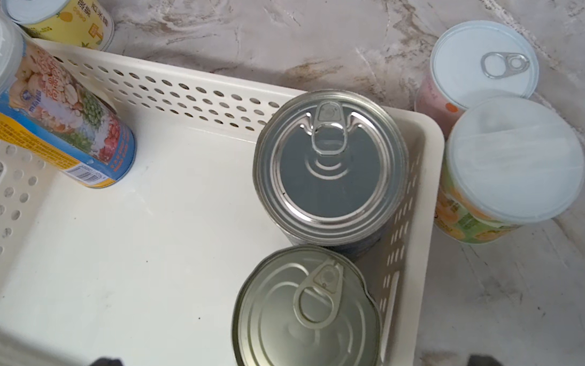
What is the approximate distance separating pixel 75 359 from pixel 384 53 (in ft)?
1.19

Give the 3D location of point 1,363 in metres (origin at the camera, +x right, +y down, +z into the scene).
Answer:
(-0.235, 0.135, 0.298)

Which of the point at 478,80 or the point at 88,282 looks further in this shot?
the point at 88,282

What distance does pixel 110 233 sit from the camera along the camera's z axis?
320 millimetres

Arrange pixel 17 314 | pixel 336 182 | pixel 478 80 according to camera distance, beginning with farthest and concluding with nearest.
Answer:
pixel 17 314 → pixel 478 80 → pixel 336 182

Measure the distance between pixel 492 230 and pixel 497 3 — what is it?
23.2 centimetres

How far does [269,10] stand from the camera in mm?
373

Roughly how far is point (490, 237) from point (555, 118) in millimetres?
84

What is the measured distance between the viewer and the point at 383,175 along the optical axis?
0.20 metres

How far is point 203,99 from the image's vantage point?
0.29 metres

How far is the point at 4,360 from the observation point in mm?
299

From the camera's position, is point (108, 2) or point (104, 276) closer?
point (104, 276)

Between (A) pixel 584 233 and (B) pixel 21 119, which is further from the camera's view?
(A) pixel 584 233

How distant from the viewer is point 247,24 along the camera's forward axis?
372 millimetres

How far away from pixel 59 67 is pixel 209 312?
201 mm

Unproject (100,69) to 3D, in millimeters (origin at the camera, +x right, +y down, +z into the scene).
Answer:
(-155, -86, 290)

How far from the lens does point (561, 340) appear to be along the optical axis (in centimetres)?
25.7

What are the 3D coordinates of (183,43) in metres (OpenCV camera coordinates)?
(-0.114, -0.137, 0.374)

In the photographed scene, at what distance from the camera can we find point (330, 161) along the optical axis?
0.20m

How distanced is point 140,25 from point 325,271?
338 mm

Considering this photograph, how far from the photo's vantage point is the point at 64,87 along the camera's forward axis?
25.2cm

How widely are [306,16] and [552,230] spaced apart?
0.931 feet

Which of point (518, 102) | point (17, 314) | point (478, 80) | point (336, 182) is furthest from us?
point (17, 314)
